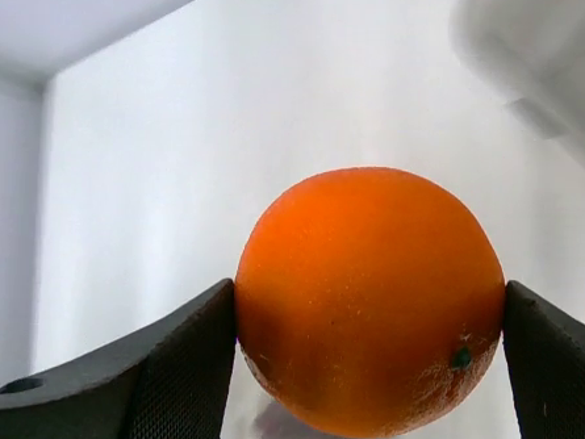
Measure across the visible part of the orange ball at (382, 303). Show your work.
Actual span ≈ 7.4 cm
Endpoints: (235, 303), (504, 303)
Apparent span = 504 − 235 = 269 px
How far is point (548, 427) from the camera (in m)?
0.125
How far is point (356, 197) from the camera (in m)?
0.137
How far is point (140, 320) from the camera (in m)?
0.629
